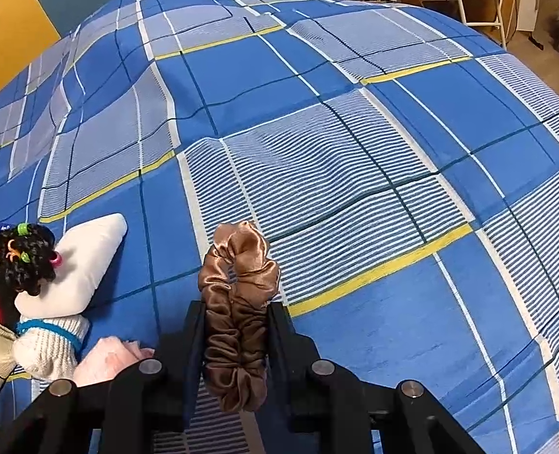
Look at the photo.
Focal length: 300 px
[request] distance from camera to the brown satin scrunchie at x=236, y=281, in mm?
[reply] It's 112 millimetres away.
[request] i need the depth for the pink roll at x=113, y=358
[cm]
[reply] Roughly 13.0 centimetres from the viewpoint.
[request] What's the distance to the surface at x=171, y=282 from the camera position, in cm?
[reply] That's 18.6 centimetres.
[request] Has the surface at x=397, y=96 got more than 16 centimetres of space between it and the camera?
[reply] yes
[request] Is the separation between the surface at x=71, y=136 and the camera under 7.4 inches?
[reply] no
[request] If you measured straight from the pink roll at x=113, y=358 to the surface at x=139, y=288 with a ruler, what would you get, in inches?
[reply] My estimate is 2.5 inches.
